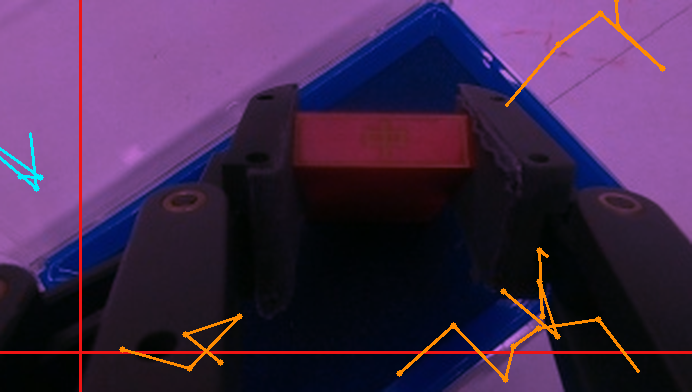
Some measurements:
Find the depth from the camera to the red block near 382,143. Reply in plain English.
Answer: Measured from the camera, the red block near 382,143 is 9.8 cm away.
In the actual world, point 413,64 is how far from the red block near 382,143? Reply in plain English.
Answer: The direct distance between point 413,64 and the red block near 382,143 works out to 4.9 cm.
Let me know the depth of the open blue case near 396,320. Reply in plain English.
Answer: Seen from the camera, the open blue case near 396,320 lies at a depth of 11.9 cm.
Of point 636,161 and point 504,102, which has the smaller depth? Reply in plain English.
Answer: Between point 504,102 and point 636,161, the nearer to the camera turns out to be point 504,102.
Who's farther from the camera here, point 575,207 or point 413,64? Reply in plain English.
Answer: Between point 575,207 and point 413,64, the object deeper in the scene is point 413,64.
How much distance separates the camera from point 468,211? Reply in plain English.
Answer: The estimated depth of point 468,211 from the camera is 10.1 cm.
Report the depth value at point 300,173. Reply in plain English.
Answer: The picture puts point 300,173 at a depth of 9.8 cm.
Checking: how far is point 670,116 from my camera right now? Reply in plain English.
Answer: From the look of it, point 670,116 is 14.2 cm from the camera.
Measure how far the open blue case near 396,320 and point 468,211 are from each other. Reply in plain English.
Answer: A straight line from the open blue case near 396,320 to point 468,211 would be 3.4 cm long.
